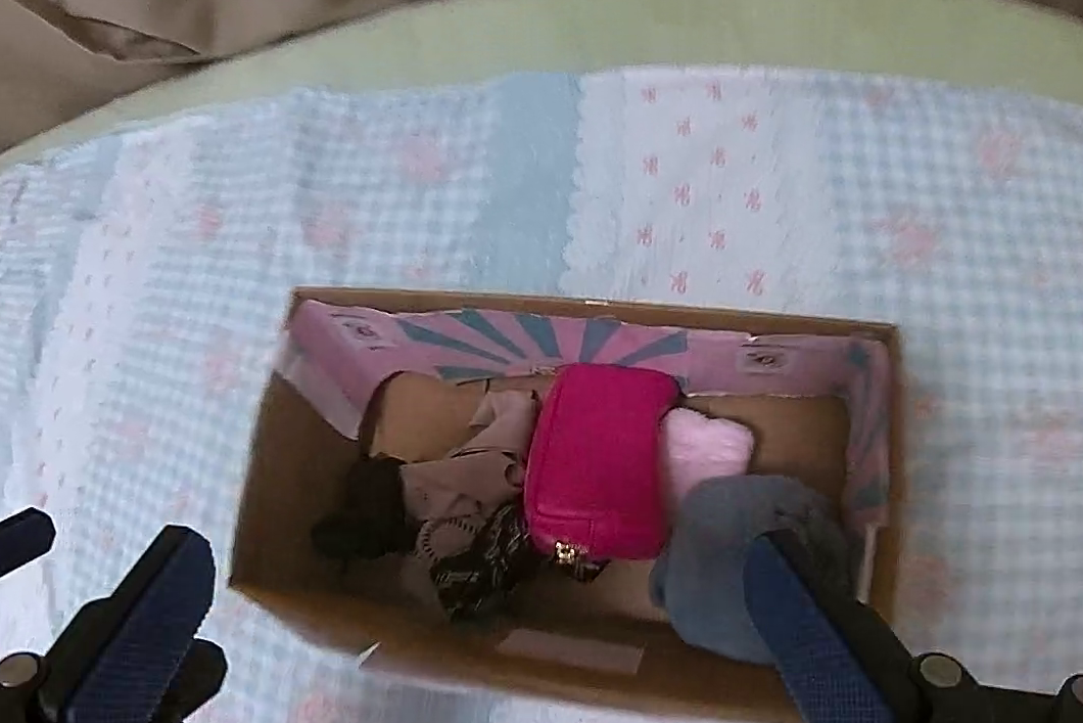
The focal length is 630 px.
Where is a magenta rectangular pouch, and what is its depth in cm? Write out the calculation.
Position in the image: (595, 450)
Opposite edges: (529, 458), (659, 470)
Size in pixels = sqrt((659 - 529)^2 + (470 - 458)^2) = 131 px
True size: about 6.4 cm
Depth = focal length * true size / size in pixels = 630 * 6.4 / 131 = 30.8 cm
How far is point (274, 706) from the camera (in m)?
0.374
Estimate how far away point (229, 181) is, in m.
0.560
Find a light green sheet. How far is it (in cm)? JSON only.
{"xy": [691, 15], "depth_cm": 44.4}
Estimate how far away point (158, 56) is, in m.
0.648
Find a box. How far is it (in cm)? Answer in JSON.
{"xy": [595, 643], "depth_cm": 27.9}
